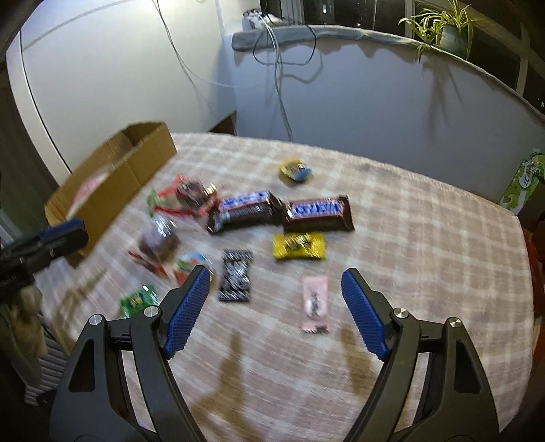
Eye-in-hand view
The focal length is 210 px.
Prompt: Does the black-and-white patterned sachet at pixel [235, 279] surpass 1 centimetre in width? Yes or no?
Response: Yes.

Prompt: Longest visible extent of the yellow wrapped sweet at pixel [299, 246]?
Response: I'd put the yellow wrapped sweet at pixel [299, 246] at 5.0 centimetres.

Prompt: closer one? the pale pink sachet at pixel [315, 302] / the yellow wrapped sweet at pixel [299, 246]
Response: The closer one is the pale pink sachet.

